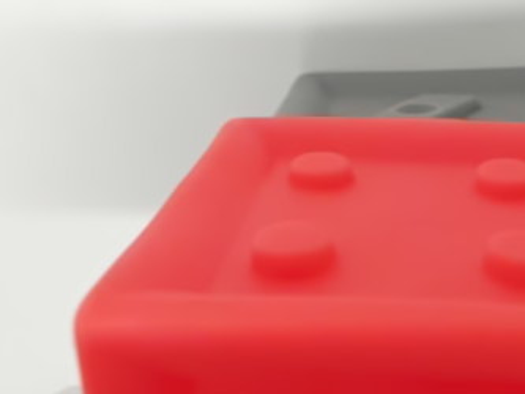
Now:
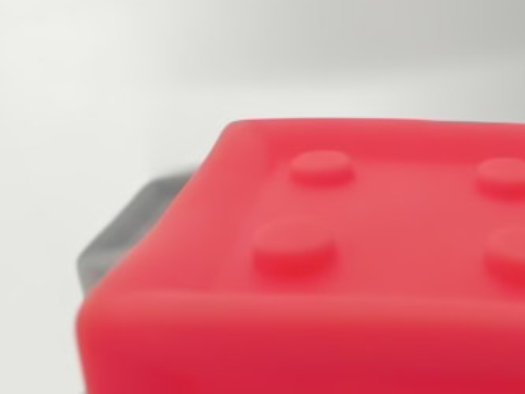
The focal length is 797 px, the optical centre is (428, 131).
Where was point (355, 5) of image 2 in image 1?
out of view
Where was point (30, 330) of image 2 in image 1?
[90, 280]
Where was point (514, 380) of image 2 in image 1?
moved
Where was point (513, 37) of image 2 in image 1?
out of view
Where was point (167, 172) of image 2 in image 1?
[330, 66]
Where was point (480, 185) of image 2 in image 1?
moved
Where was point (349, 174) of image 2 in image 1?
moved
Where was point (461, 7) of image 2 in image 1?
out of view
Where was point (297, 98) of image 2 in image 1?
out of view
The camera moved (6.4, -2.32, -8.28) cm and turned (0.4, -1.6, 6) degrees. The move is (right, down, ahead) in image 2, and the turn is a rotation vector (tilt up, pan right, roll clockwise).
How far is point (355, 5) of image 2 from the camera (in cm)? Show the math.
Match in image 1: out of view, so can't triangulate
Depth ≈ 23.4 cm
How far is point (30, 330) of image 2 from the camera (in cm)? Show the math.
Match in image 1: (90, 280)
Lens distortion: small
Corrected for the turn = (90, 280) rotated by (-0.4, 1.6, -6) degrees = (133, 317)
Shift in x = 133 − 30 = 103 px
Pixels from centre = 133 − 428 = -295 px
Depth = (focal length × move right − pixels from centre × move ahead) / shift = (797 × 6.4 − (-295) × (-8.28)) / 103 = (5100.8 − 2442.6) / 103 = 2658.2 / 103 = 25.8 cm
